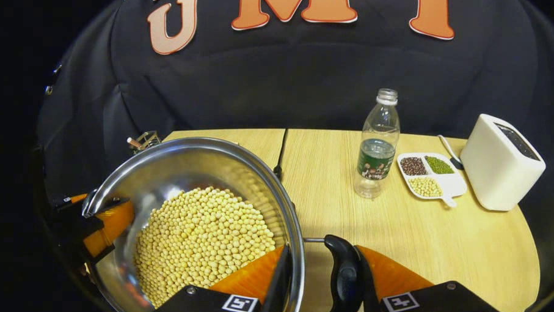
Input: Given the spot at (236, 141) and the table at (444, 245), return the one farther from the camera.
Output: The spot at (236, 141)
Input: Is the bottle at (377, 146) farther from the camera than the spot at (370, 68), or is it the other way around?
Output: The spot at (370, 68)
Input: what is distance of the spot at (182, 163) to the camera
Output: 232 mm
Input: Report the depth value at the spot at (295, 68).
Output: 528 mm
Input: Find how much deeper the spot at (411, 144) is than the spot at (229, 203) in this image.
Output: 245 mm
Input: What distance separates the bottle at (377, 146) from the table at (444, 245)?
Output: 232 mm
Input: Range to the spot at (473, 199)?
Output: 249 mm
